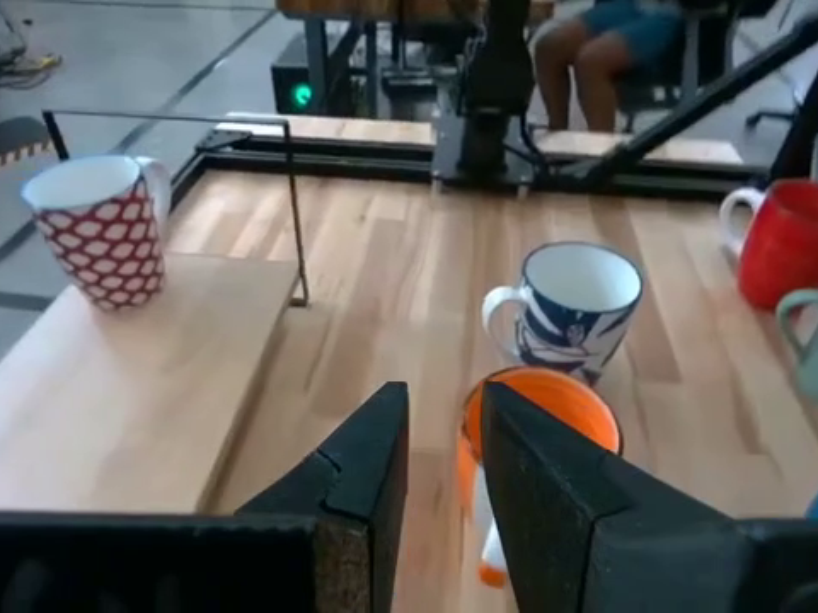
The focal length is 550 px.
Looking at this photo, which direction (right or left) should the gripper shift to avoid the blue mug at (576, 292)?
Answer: left
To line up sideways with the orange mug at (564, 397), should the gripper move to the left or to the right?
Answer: right
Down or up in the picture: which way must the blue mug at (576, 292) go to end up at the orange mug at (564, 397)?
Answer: down
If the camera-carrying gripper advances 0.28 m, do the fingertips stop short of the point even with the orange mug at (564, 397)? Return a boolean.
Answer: false
